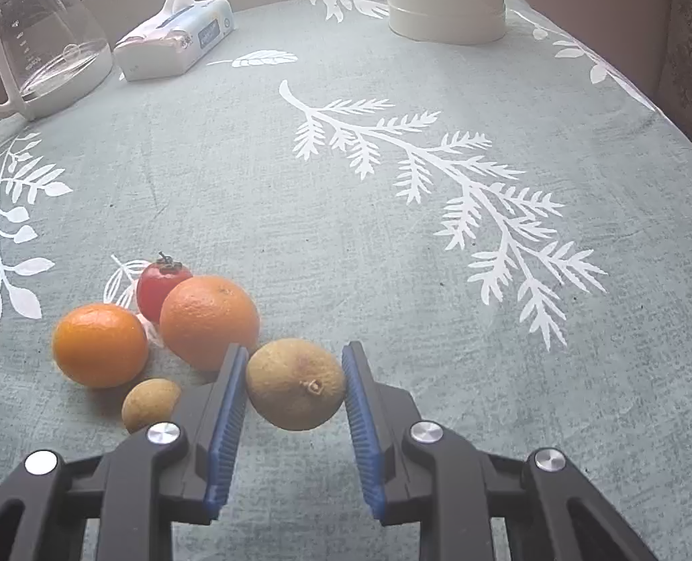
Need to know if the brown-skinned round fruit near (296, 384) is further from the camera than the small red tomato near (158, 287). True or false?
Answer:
False
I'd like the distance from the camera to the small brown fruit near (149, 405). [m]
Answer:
0.133 m
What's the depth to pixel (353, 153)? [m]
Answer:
0.238 m
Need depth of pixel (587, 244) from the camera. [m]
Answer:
0.178 m
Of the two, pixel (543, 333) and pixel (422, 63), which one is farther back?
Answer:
Pixel (422, 63)
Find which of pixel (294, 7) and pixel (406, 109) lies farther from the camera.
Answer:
Pixel (294, 7)
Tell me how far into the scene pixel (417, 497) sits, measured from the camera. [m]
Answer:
0.068 m
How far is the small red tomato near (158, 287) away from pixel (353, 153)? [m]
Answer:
0.138 m
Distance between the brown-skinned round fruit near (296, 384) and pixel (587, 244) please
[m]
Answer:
0.157 m
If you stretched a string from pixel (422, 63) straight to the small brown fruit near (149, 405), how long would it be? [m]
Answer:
0.311 m
